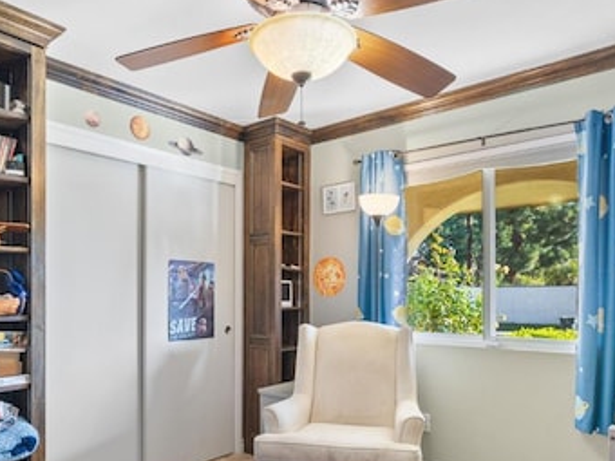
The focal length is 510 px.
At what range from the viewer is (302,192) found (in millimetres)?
3963

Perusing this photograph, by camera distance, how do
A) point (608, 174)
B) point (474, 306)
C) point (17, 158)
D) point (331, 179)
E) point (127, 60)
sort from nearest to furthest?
point (127, 60)
point (17, 158)
point (608, 174)
point (474, 306)
point (331, 179)

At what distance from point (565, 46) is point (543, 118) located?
1.32 feet

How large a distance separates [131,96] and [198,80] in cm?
45

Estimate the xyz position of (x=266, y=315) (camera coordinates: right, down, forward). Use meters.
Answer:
(-0.30, 0.62, 3.59)

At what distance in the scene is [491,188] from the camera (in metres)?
3.25

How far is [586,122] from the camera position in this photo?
9.21 ft

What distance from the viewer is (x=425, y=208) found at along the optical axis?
11.6ft

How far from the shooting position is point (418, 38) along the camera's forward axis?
8.64 feet

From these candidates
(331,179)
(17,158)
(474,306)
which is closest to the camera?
(17,158)

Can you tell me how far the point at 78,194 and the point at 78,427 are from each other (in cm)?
133

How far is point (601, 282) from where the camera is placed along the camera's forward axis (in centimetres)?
266

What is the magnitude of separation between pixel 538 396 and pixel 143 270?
2449 mm

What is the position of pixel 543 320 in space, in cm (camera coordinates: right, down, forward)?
(137, 54, 302)

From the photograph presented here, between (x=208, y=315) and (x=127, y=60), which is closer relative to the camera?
(x=127, y=60)

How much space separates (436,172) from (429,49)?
89cm

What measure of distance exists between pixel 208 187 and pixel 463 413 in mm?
2256

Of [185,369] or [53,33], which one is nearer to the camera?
[53,33]

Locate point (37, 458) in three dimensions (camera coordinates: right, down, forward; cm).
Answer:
(-123, 103, 214)

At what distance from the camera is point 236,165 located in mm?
3844

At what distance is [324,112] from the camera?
3.66 metres

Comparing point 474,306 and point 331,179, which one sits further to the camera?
point 331,179

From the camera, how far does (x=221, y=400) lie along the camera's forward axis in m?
3.56
